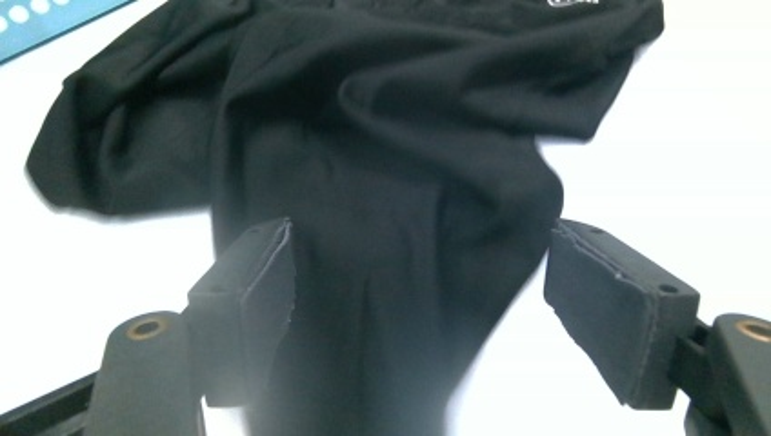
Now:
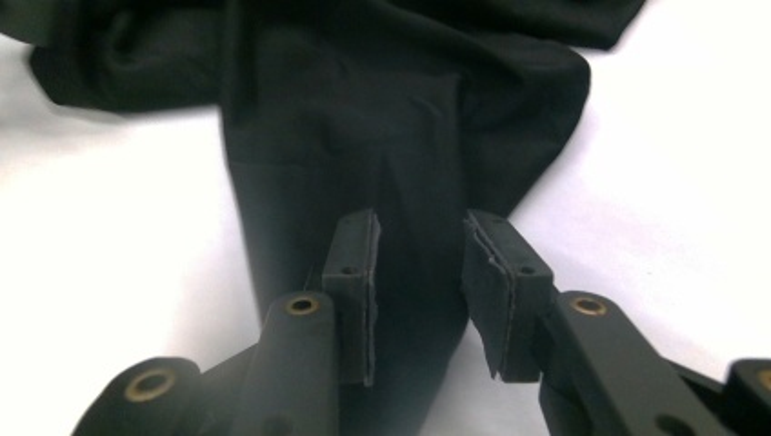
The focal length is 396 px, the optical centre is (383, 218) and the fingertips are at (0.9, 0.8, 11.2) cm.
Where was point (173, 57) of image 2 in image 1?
[164, 157]
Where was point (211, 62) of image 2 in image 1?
[203, 170]
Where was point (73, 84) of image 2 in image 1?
[69, 186]
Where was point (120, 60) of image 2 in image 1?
[116, 164]
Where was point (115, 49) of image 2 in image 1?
[110, 153]
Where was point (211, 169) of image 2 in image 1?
[199, 263]
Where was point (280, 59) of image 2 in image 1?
[269, 162]
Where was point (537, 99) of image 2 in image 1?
[512, 215]
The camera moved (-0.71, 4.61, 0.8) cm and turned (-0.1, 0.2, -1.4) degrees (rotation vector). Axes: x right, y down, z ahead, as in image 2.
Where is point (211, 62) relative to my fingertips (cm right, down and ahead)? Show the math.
Match in image 1: (203, 170)
Lens distortion: small
Without the rotation = (203, 170) rotated by (0.1, -0.2, 1.4) degrees = (203, 165)
Parallax in y = 165 - 62 = 103 px
Pixels from centre = 165 - 218 = -53 px
Depth = (focal length · move down - pixels from centre · move ahead) / parallax = (396 · 4.61 - (-53) · 0.8) / 103 = (1825.56 - (-42.4)) / 103 = 1867.96 / 103 = 18.1 cm
Right of the camera ≈ -8.0 cm
Down from the camera ≈ -7.3 cm
From the fingertips = (right, down, depth) - fingertips = (-8.0, -7.3, 18.1) - (0.9, 0.8, 11.2) = (-8.9, -8.1, 6.9) cm
Would closing now pinch that exact spot? no
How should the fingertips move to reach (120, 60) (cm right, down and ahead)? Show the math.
Match in image 1: (116, 164)
Lens distortion: small
Without the rotation = (116, 164) rotated by (0.1, -0.2, 1.4) degrees = (115, 157)
Parallax in y = 157 - 60 = 97 px
Pixels from centre = 157 - 218 = -61 px
Depth = (focal length · move down - pixels from centre · move ahead) / parallax = (396 · 4.61 - (-61) · 0.8) / 97 = (1825.56 - (-48.8)) / 97 = 1874.36 / 97 = 19.3 cm
Right of the camera = (x - centre x) · depth / focal length = (120 - 383) · 19.3 / 396 = -12.8 cm
Down from the camera = (y - centre y) · depth / focal length = (60 - 218) · 19.3 / 396 = -7.7 cm
From the fingertips = (right, down, depth) - fingertips = (-12.8, -7.7, 19.3) - (0.9, 0.8, 11.2) = (-13.7, -8.5, 8.1) cm
Would closing now pinch that exact spot? no
